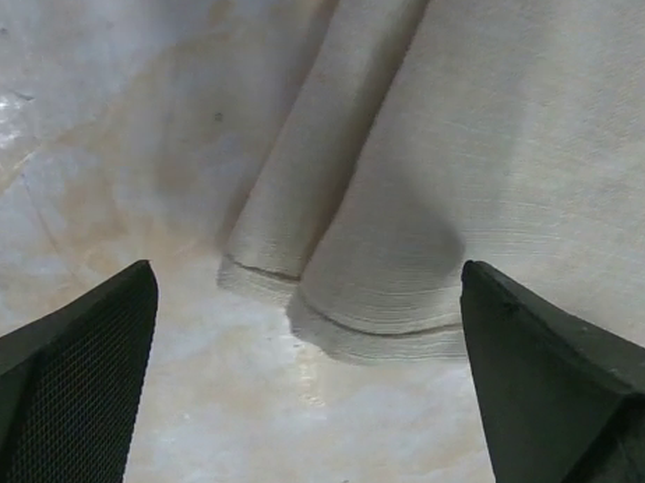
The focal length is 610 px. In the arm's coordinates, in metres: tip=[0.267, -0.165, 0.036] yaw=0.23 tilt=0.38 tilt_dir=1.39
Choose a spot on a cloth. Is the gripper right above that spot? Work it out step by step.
Cloth: at (592, 112)
Where the gripper would land: (296, 231)
Gap right in the picture ~ 0.078 m
Gap up in the picture ~ 0.032 m
Picture right, in the arm's axes = (cos(yaw), sin(yaw)) = (cos(0.23), sin(0.23)) = (0.974, 0.228)
Picture up, in the arm's axes = (-sin(yaw), cos(yaw)) = (-0.228, 0.974)
Move = gap right * picture right + gap up * picture up = 0.078 * (0.974, 0.228) + 0.032 * (-0.228, 0.974) = (0.069, 0.049) m
New position = tip + move = (0.267, -0.165) + (0.069, 0.049) = (0.336, -0.116) m
Distance to move = sqrt(0.069**2 + 0.049**2) = 0.085 m
Lined up (within 0.02 m)? 0.085 >= 0.02, so no
